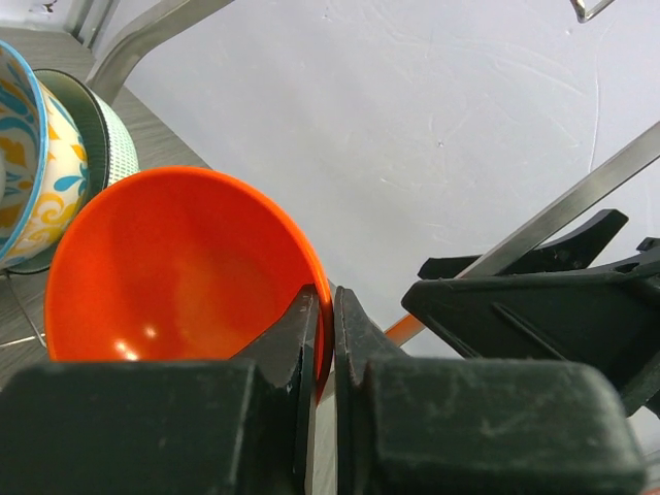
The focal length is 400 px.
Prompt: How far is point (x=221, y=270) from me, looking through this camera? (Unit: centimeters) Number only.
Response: 17

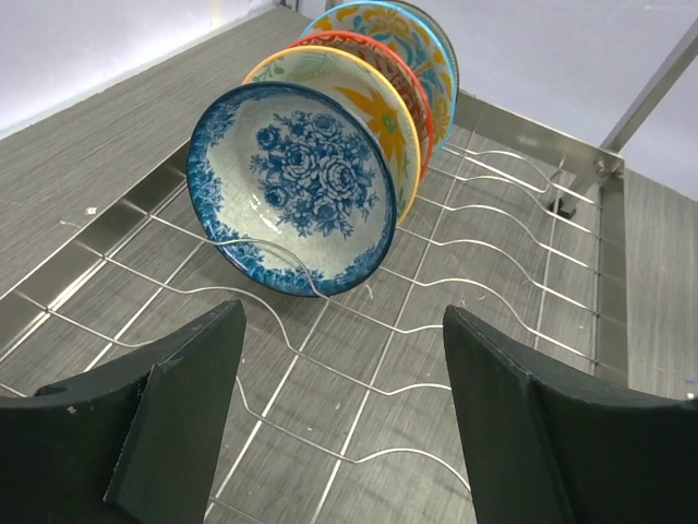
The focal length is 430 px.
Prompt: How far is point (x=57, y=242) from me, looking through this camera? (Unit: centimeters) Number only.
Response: 29

